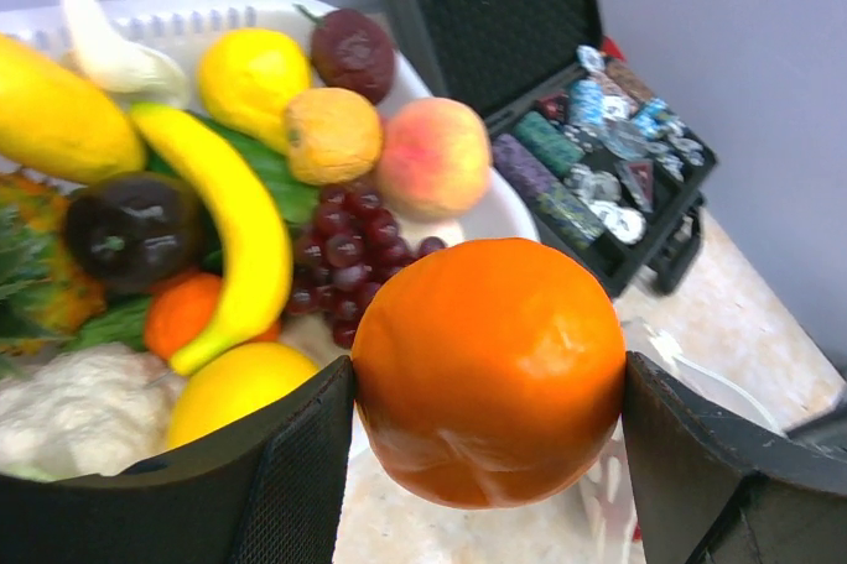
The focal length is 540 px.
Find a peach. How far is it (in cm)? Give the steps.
Position in the image: (435, 161)
Edges: (432, 98), (432, 220)
Span in the image = 220 - 98 = 122 px
Actual span ≈ 7.7 cm
Distance from the camera = focal length × actual span / span in the image = 540 × 7.7 / 122 = 34.1 cm
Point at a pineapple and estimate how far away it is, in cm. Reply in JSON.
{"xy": [4, 209], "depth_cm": 24.9}
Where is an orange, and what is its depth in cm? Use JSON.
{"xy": [489, 349], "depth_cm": 11.9}
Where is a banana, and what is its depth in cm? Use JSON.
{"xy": [208, 163], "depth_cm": 28.4}
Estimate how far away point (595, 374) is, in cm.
12.6
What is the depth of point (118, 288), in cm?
27.1
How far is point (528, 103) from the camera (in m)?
0.577
